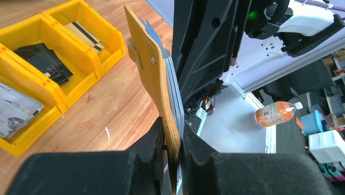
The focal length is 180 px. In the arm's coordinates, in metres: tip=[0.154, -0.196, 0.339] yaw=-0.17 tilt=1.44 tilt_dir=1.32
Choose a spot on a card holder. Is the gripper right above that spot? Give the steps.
Card holder: at (151, 81)
Going straight down, the gripper lands at: (92, 170)
Gap right in the picture ≈ -0.030 m (measured in the arm's xy plane; from this camera angle, the point appears right of the landing spot)
Gap up in the picture ≈ 0.023 m
Picture right, in the arm's axes = (cos(yaw), sin(yaw)) = (cos(-0.17), sin(-0.17)) = (0.986, -0.169)
Picture up, in the arm's axes = (-sin(yaw), cos(yaw)) = (0.169, 0.986)
Move = gap right · picture right + gap up · picture up = -0.030 · (0.986, -0.169) + 0.023 · (0.169, 0.986) = (-0.026, 0.028) m
New position = tip + move = (0.154, -0.196) + (-0.026, 0.028) = (0.128, -0.168) m
Length of the move = √((-0.026)² + 0.028²) = 0.038 m
Lined up (within 0.02 m)? 0.038 ≥ 0.02, so no
